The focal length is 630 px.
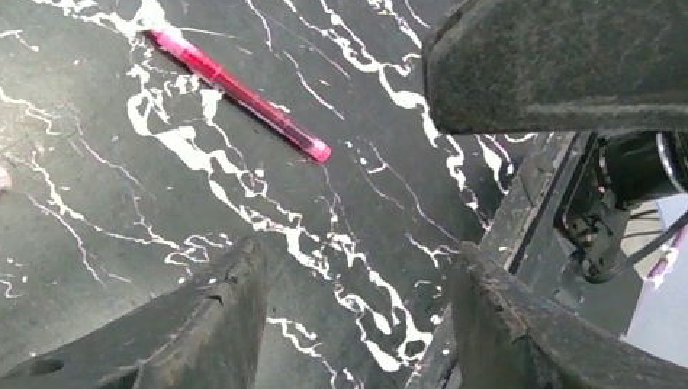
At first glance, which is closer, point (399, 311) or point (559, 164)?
point (399, 311)

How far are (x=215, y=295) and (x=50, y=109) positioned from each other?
0.689 ft

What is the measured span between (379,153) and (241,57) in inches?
4.06

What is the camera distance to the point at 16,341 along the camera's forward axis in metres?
0.249

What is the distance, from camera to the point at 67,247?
268mm

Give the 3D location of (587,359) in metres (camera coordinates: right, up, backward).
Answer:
(0.030, -0.020, -0.077)

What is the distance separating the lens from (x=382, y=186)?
0.386 m

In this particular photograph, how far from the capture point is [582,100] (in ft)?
0.265

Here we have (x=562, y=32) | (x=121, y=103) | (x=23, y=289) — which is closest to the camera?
(x=562, y=32)

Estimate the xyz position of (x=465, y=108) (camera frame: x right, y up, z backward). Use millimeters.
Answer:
(16, 12, -83)

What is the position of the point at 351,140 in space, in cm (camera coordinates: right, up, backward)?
(0.5, 3.3, -38.0)

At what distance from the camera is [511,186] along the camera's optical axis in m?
0.465

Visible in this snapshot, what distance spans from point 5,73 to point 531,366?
0.265m

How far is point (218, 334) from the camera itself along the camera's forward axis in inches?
3.98

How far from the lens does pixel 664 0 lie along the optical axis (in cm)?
7.4

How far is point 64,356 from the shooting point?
82mm

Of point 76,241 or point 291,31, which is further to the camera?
point 291,31

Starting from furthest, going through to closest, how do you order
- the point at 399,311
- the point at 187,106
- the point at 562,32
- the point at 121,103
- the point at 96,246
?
1. the point at 399,311
2. the point at 187,106
3. the point at 121,103
4. the point at 96,246
5. the point at 562,32

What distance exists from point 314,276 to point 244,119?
92 millimetres

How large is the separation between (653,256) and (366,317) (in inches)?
13.51

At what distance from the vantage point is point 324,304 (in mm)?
339

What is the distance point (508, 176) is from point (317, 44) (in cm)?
18.0

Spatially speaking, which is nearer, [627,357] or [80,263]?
[627,357]
